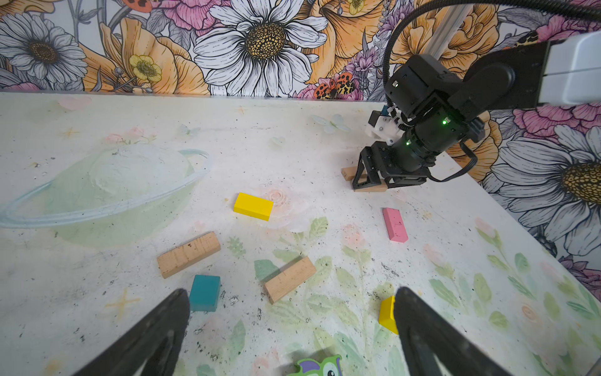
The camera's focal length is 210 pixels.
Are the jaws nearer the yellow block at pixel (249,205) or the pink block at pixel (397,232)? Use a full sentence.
When the yellow block at pixel (249,205) and the pink block at pixel (397,232) are compared by distance to the fingertips, the closer is the yellow block.
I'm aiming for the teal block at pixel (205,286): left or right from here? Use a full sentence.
With respect to the fingers, the teal block at pixel (205,286) is located on the left.
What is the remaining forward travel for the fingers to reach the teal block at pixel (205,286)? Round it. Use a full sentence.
Along where the gripper points, the separation between its tips and the teal block at pixel (205,286) is 11 cm.
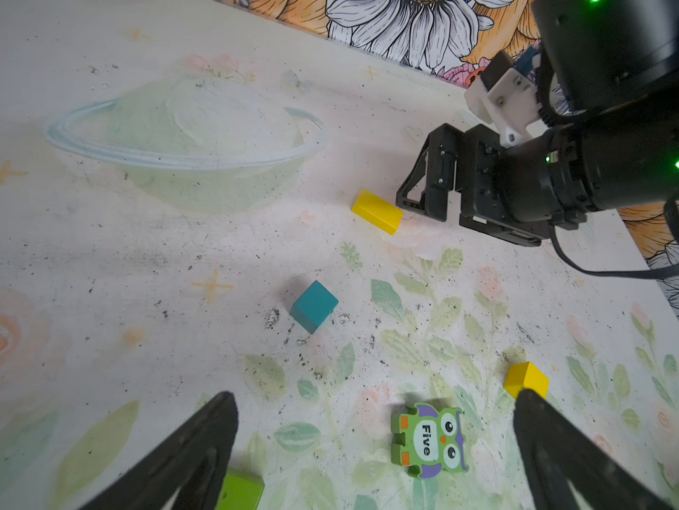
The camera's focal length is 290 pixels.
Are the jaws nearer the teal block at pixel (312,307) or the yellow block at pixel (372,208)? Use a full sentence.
When the teal block at pixel (312,307) and the yellow block at pixel (372,208) are compared by distance to the fingertips, the closer is the teal block.
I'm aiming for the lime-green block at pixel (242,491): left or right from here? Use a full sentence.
With respect to the fingers, the lime-green block at pixel (242,491) is located on the left.
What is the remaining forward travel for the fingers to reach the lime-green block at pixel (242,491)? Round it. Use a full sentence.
Along where the gripper points, the separation between its tips and the lime-green block at pixel (242,491) is 4 cm.
